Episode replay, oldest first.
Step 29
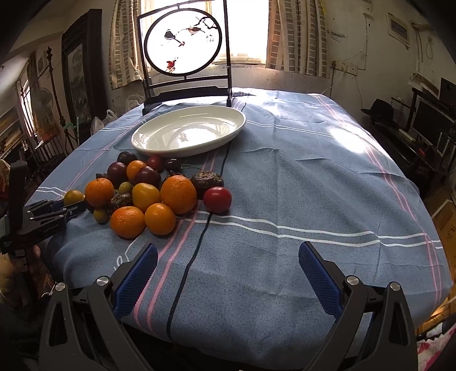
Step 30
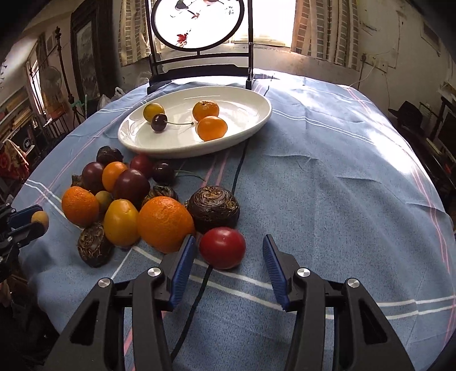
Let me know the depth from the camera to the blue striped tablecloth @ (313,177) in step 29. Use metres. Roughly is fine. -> 0.24
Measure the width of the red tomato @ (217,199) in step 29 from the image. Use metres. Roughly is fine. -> 0.03
